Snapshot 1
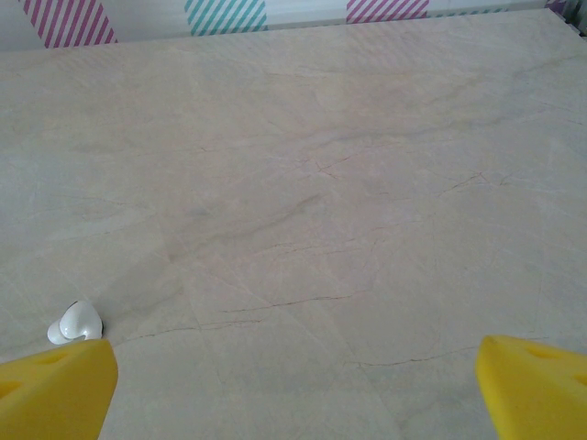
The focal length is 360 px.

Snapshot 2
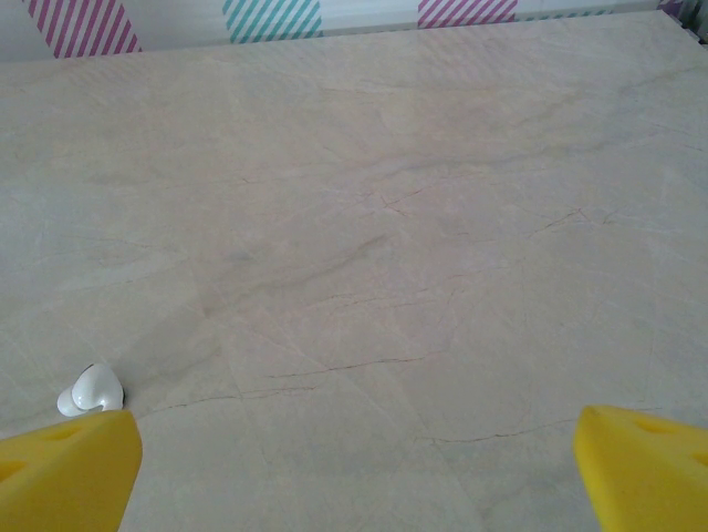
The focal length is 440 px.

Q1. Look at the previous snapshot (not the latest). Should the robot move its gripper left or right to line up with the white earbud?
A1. Left

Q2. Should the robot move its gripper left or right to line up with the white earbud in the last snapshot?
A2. Left

